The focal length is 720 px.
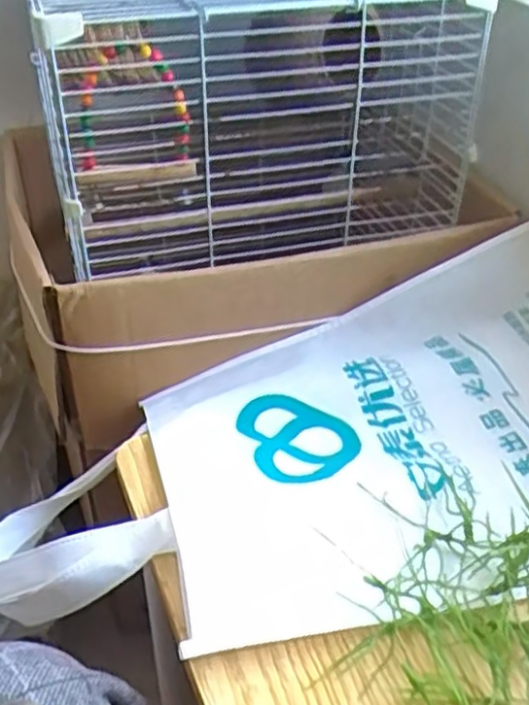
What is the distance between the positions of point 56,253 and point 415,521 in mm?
635

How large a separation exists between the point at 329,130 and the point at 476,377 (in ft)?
0.802

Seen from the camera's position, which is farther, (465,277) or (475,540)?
(465,277)

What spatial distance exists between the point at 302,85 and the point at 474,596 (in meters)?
0.416

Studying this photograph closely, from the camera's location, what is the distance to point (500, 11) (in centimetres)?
65.7

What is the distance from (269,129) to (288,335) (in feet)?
0.565

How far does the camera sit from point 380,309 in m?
0.615

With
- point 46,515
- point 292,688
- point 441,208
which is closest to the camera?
point 292,688

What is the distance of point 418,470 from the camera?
464mm

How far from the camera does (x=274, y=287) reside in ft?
1.948

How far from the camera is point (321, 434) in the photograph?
1.647 feet

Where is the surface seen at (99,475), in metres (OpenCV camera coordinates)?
(-0.119, 0.089, 0.518)

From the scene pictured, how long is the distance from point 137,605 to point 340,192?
1.572 feet

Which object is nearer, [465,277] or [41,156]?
[465,277]

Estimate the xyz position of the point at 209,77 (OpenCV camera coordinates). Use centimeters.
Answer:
(-4.1, -20.8, 54.8)

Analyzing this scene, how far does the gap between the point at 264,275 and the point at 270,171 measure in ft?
0.324

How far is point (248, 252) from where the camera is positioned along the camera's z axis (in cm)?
64.8

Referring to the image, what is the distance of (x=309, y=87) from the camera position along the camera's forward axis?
598mm

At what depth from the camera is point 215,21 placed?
1.731 feet

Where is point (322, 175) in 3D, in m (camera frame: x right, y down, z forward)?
(0.051, -0.155, 0.637)

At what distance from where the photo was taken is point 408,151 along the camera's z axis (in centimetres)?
66.6

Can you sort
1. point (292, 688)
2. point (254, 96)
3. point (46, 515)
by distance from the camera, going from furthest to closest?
point (254, 96), point (46, 515), point (292, 688)

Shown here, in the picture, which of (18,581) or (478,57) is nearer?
(18,581)
